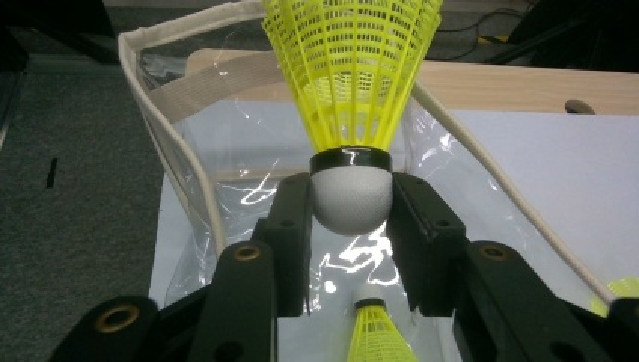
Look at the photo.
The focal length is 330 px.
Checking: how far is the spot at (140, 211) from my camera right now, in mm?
about 993 mm
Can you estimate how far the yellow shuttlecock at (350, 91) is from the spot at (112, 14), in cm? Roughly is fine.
about 161 cm
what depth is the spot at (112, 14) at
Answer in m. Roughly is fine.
about 1.30 m
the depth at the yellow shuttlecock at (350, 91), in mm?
about 97 mm
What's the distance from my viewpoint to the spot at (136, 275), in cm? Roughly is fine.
about 92 cm
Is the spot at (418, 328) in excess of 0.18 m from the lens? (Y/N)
Y
